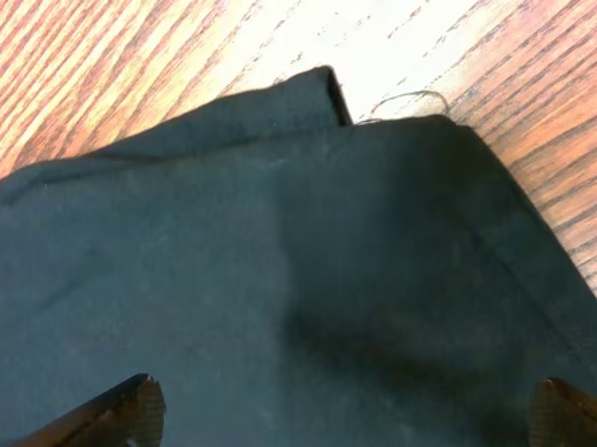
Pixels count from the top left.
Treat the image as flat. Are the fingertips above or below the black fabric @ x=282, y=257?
below
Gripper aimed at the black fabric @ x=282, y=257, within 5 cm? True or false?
true
